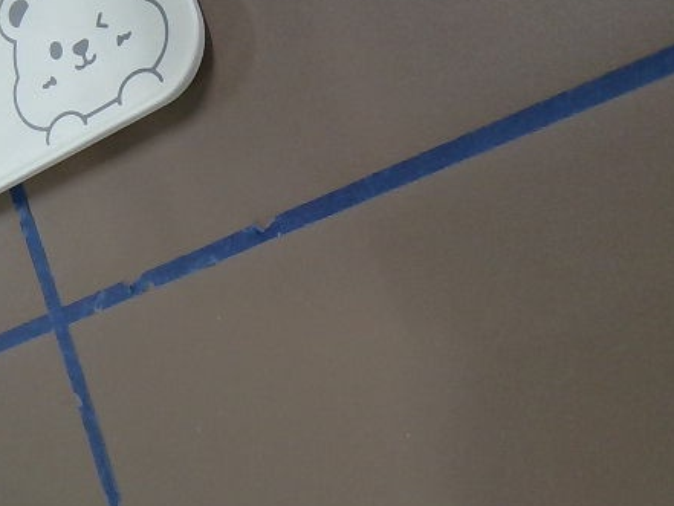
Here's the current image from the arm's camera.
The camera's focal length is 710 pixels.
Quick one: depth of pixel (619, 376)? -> 283 mm
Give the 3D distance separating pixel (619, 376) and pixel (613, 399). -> 9 mm
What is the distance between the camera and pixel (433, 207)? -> 303 mm
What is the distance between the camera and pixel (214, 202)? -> 337 mm
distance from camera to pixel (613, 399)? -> 285 mm
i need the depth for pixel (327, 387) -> 322 mm
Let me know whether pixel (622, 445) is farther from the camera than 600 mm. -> nope
